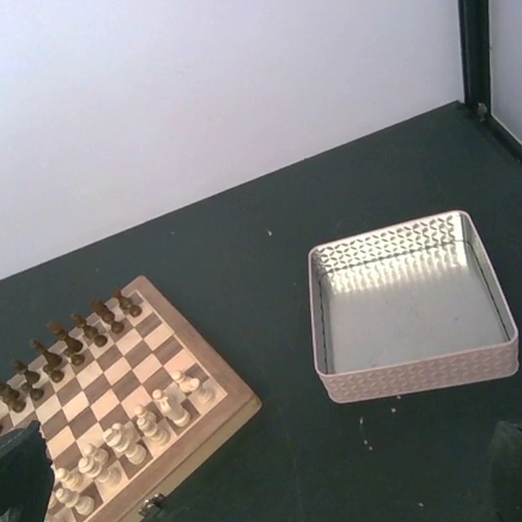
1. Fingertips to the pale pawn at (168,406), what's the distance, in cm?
About 38.9 cm.
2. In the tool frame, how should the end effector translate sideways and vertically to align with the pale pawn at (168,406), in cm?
9.4 cm left, 23.6 cm down.
